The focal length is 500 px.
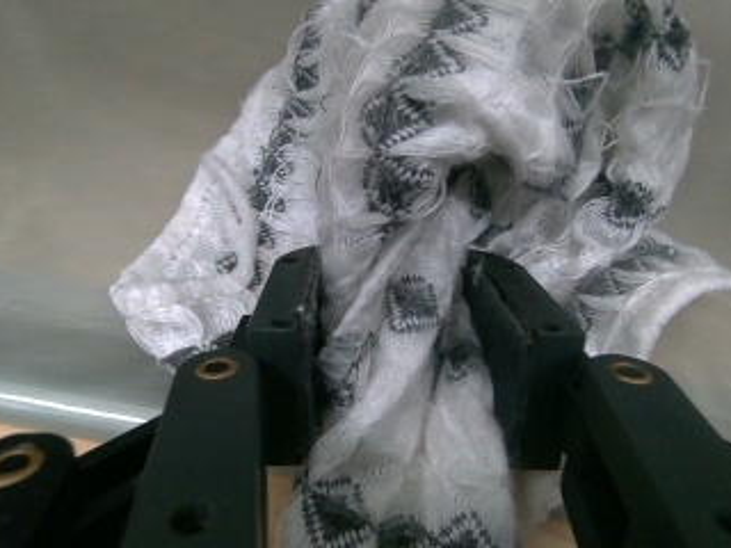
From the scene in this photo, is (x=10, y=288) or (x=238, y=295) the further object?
(x=10, y=288)

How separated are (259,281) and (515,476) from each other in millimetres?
58

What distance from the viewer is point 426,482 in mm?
78

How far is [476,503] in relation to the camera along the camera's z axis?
0.076m

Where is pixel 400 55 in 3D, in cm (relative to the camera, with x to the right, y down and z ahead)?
(0.6, -3.5, 8.0)

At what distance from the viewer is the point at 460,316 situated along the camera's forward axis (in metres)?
0.091

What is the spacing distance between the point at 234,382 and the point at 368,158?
0.135 ft

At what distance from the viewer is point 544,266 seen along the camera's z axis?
0.098 m

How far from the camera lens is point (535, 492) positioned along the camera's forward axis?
3.17 inches

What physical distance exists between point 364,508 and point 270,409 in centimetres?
2.1

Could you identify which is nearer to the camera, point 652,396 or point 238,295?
point 652,396

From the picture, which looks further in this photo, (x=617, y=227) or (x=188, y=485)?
(x=617, y=227)

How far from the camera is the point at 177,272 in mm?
99

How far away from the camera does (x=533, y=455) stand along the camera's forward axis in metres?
0.075

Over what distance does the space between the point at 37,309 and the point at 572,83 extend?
0.135 meters

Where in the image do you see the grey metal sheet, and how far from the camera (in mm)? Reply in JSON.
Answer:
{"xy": [42, 138], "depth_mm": 150}

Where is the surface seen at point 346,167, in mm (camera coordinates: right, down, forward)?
(-3, -18, 84)

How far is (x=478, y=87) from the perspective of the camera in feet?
0.254
